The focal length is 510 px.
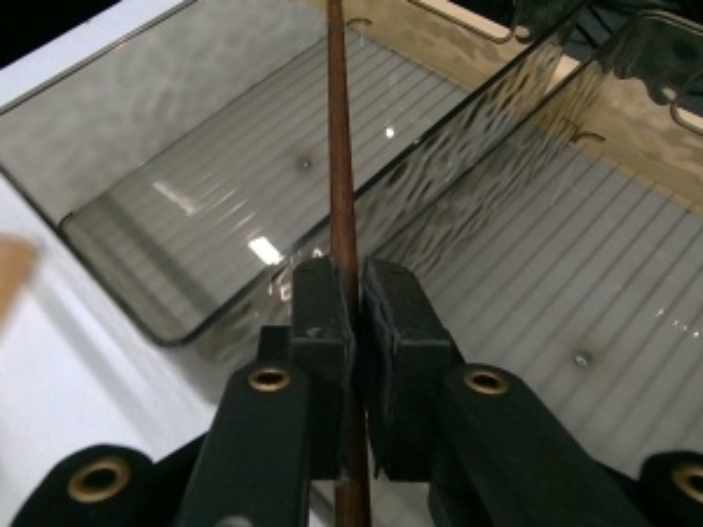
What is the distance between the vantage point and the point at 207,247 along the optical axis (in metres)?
0.27

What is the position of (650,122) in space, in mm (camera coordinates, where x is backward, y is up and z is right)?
(-282, 74, 155)

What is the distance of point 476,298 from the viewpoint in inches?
9.98

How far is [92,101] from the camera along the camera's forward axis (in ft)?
0.81

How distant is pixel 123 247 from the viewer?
26.8cm

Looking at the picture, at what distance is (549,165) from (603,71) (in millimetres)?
55

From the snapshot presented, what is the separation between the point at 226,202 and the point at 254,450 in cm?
24.2

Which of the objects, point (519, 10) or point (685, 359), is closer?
point (685, 359)

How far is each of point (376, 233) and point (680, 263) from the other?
0.16 m

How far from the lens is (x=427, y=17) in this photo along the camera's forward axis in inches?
13.00

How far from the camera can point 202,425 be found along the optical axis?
0.22 m

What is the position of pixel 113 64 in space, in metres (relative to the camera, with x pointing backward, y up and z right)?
(-0.245, 0.101, -0.120)

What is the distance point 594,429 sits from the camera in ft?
0.73

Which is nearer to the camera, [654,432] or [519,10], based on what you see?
[654,432]

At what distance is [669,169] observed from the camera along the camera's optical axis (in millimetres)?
287

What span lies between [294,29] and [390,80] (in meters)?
0.07

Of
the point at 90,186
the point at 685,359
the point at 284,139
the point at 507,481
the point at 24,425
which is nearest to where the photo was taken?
the point at 507,481
